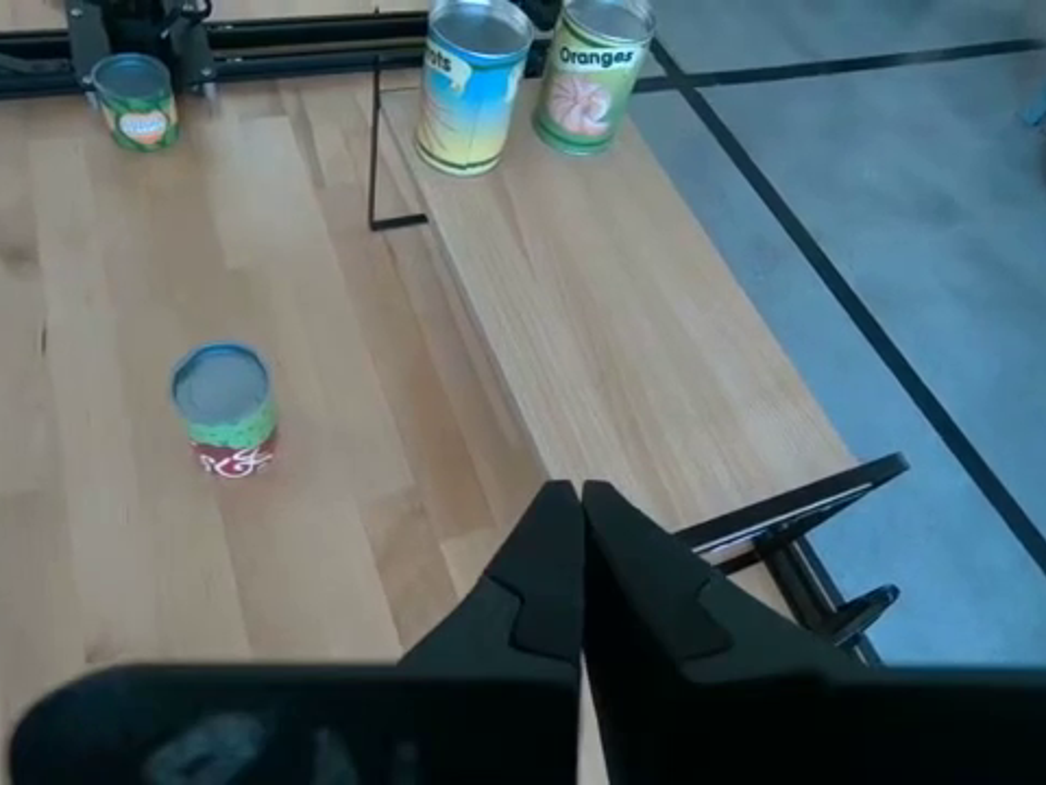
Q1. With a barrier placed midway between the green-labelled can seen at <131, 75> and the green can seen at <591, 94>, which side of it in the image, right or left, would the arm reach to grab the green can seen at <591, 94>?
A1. right

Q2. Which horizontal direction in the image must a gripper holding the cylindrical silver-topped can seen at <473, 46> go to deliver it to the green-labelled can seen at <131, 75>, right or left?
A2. left

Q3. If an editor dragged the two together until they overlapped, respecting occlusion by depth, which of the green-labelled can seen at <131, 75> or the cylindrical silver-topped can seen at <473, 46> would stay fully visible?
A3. the cylindrical silver-topped can

